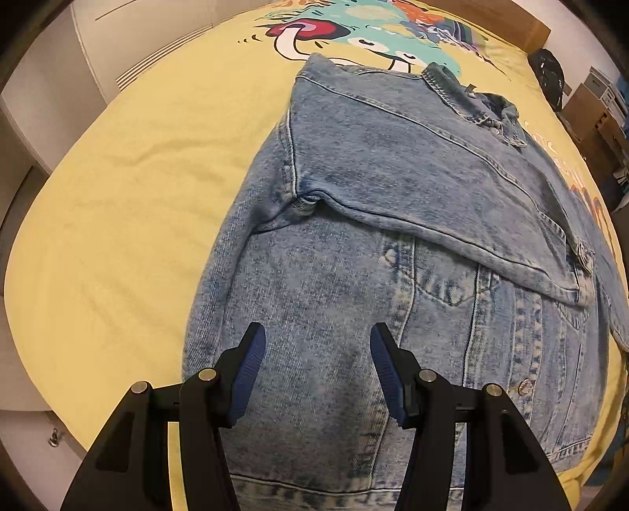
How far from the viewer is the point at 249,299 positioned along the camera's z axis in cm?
15.5

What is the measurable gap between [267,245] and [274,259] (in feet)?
0.040

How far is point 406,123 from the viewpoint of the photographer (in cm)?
20.6

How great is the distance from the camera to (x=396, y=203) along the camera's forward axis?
17.6cm

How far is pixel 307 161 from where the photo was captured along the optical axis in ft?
0.580

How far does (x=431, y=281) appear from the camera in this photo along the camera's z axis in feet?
0.550

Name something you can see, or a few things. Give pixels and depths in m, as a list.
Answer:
- yellow printed bedspread [130, 204]: 0.177 m
- light blue denim jacket [354, 256]: 0.170 m

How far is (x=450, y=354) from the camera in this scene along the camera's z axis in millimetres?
150

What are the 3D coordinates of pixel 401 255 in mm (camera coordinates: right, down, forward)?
(64, -7, 173)

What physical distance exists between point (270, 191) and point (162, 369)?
0.493 ft

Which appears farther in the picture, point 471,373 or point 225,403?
point 471,373

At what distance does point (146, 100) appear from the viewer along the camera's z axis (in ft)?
0.806

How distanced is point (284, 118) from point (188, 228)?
0.132 meters

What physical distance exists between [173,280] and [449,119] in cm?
32.1

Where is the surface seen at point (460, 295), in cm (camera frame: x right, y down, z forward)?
(11.4, 2.3, 16.5)

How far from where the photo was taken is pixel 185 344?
0.130 metres

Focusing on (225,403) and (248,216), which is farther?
(248,216)

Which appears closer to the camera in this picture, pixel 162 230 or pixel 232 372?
pixel 232 372
